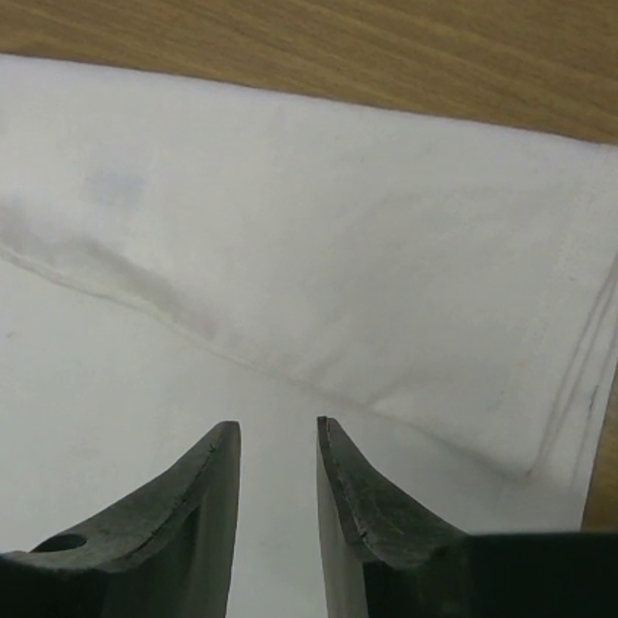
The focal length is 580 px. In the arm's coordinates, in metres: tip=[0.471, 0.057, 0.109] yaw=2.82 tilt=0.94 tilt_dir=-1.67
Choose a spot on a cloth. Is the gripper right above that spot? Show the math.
Cloth: at (203, 253)
Going straight down, the gripper lands at: (343, 414)
Offset right in the image ≈ -0.055 m
Offset up in the image ≈ 0.064 m
Image right, in the arm's axes = (cos(yaw), sin(yaw)) = (cos(2.82), sin(2.82)) = (-0.949, 0.316)
Image up, in the arm's axes = (-sin(yaw), cos(yaw)) = (-0.316, -0.949)
Move = offset right × image right + offset up × image up = -0.055 × (-0.949, 0.316) + 0.064 × (-0.316, -0.949) = (0.032, -0.078) m
Goal = tip + move = (0.471, 0.057) + (0.032, -0.078) = (0.503, -0.021) m
Length of the move = √(0.032² + (-0.078)²) = 0.084 m
Lined up (within 0.02 m)? 0.084 ≥ 0.02, so no
